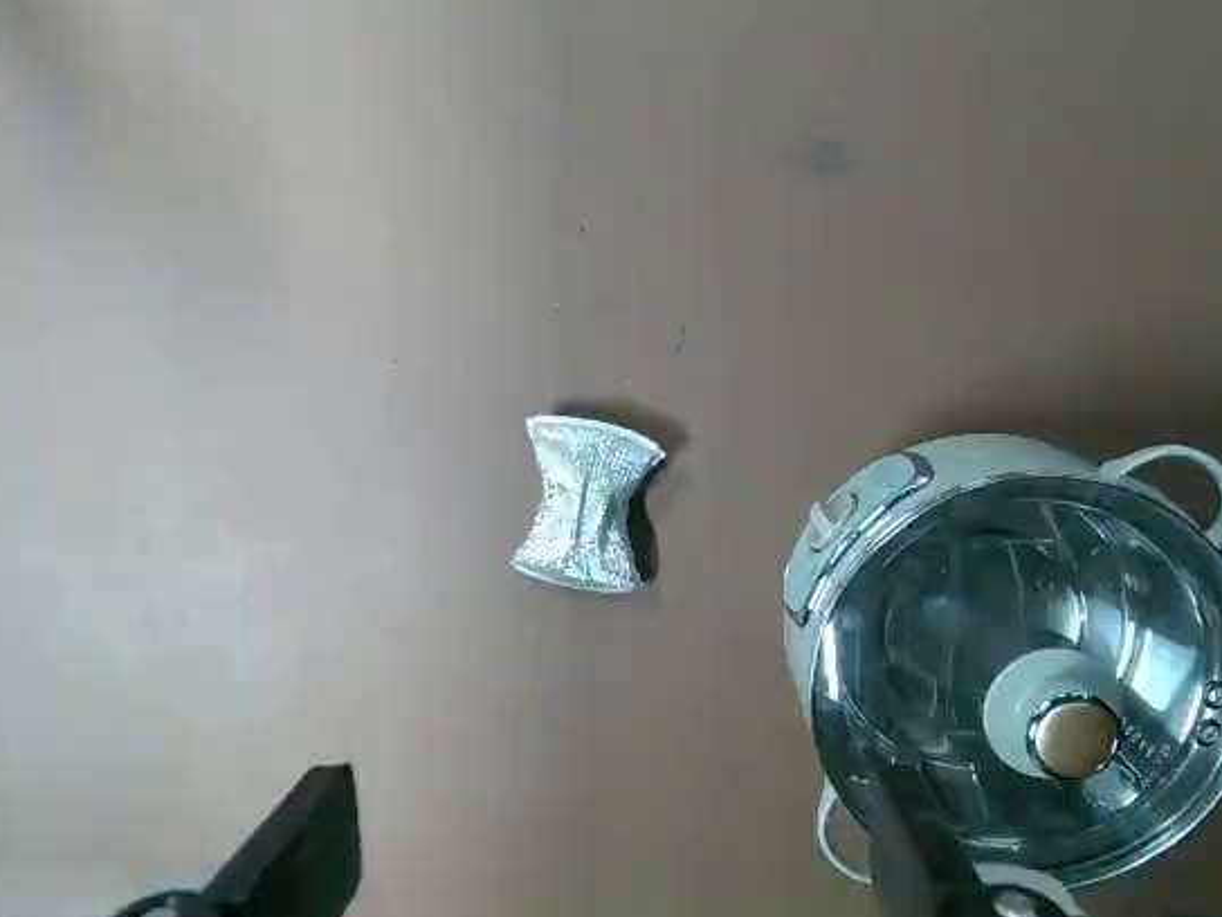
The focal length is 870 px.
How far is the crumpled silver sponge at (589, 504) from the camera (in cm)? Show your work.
Physical size ≈ 11.8 cm
Edge pixels: (580, 589), (599, 419)
Size in pixels = √((599 - 580)² + (589 - 419)²) = 171 px
Depth = focal length × physical size / size in pixels = 870 × 11.8 / 171 = 60.0 cm
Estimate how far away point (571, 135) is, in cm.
56.3
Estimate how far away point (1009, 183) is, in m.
0.552
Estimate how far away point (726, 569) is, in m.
0.606
